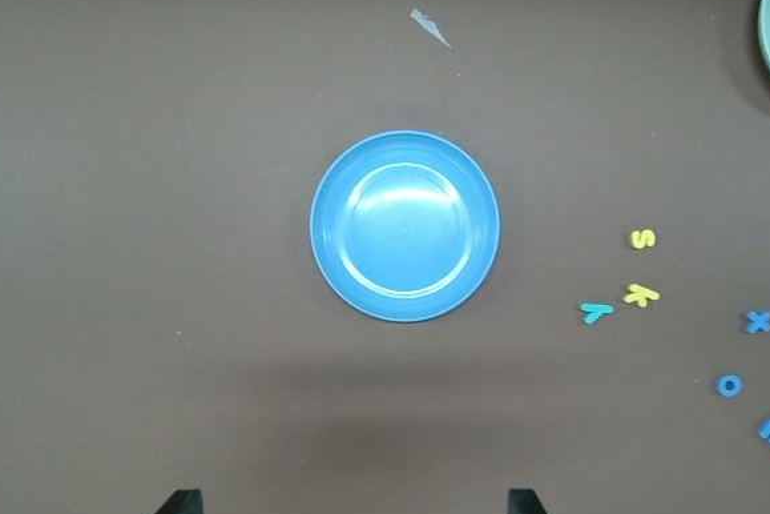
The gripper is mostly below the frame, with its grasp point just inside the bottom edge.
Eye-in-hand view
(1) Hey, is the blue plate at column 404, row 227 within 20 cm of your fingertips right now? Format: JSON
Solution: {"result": false}
